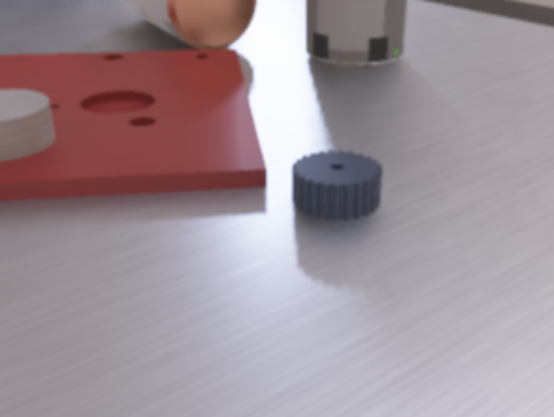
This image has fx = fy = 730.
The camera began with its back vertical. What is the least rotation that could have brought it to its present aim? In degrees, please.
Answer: 26°
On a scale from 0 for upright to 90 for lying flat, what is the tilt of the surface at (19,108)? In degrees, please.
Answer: 88°
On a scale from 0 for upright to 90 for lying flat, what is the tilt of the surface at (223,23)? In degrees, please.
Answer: 0°
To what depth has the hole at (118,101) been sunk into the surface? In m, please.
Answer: 0.005 meters
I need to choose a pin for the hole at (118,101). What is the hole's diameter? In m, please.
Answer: 0.038 meters
